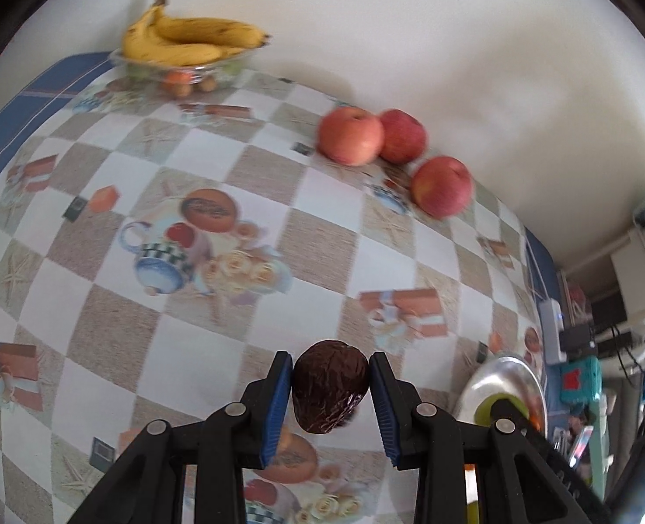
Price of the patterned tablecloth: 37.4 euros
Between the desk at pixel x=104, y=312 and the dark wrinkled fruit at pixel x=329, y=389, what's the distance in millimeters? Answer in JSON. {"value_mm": 170}
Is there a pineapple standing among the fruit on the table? No, there isn't.
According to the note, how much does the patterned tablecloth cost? 37.4 euros
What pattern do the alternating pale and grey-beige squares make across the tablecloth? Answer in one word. Checkered
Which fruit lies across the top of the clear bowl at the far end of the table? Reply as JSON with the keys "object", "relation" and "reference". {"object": "bananas", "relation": "on", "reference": "clear bowl"}
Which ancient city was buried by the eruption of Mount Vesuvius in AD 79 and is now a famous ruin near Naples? The city was Pompeii.
